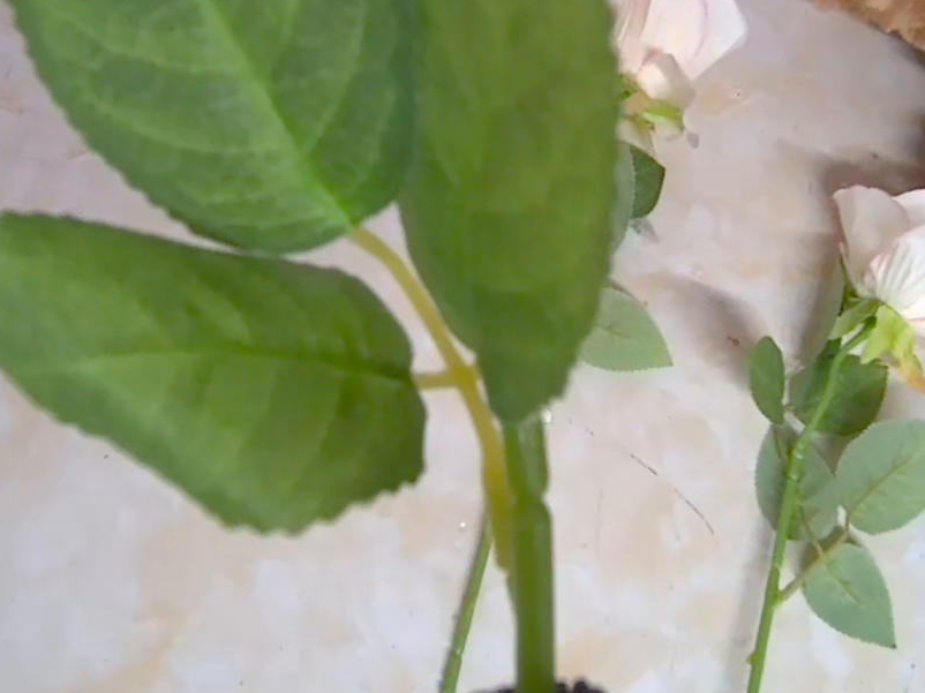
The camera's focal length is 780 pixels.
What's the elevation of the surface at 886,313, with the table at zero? Relative to the table, the height of the surface at 886,313 is 2.9 centimetres.
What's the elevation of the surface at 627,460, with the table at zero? Relative to the table, the height of the surface at 627,460 is 0.0 centimetres.
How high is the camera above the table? The lens's height over the table is 32.7 centimetres.
